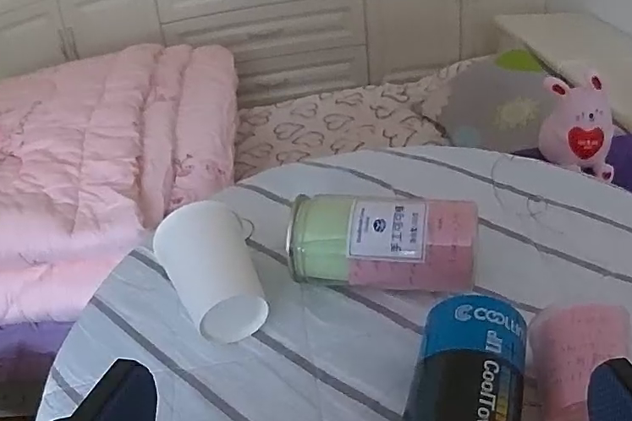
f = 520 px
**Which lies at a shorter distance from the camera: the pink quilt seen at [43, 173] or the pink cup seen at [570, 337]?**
The pink cup

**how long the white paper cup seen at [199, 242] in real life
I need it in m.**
~0.104m

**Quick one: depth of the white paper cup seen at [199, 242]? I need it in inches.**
~13.9in

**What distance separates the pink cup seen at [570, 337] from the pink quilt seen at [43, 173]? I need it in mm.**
~980mm

